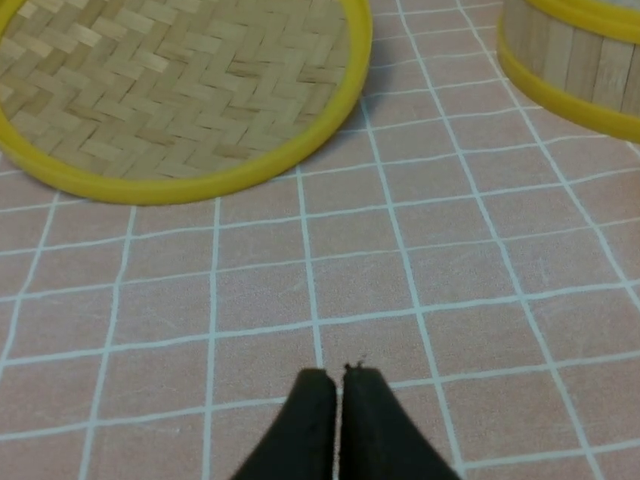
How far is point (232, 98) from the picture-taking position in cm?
44.9

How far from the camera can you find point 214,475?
0.852 feet

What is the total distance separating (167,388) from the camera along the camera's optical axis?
0.292m

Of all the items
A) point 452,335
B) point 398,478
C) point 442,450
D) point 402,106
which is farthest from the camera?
point 402,106

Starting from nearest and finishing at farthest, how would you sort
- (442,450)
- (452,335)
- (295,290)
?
(442,450) < (452,335) < (295,290)

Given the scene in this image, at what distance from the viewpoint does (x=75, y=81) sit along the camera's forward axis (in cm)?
44.8

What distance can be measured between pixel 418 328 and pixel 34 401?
6.68 inches

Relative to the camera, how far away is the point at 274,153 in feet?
1.317

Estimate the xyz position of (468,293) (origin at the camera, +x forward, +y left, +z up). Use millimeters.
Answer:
(319, -69, -25)

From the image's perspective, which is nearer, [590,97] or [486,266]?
[486,266]

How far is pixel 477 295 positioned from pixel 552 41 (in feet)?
0.584

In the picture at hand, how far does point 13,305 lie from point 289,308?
13.8 cm

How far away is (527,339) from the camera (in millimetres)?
296

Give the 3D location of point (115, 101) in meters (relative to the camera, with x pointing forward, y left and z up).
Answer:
(0.447, 0.133, 0.090)

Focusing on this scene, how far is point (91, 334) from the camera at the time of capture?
0.319 meters

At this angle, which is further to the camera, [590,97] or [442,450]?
[590,97]

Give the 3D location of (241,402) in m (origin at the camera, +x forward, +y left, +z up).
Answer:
(0.284, 0.033, -0.068)

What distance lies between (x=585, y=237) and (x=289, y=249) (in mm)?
149

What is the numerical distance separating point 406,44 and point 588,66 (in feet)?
0.519

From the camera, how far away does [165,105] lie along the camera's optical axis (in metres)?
0.448

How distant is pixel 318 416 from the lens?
95 millimetres

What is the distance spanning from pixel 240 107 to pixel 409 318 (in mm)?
201

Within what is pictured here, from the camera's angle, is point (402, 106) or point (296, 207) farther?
point (402, 106)
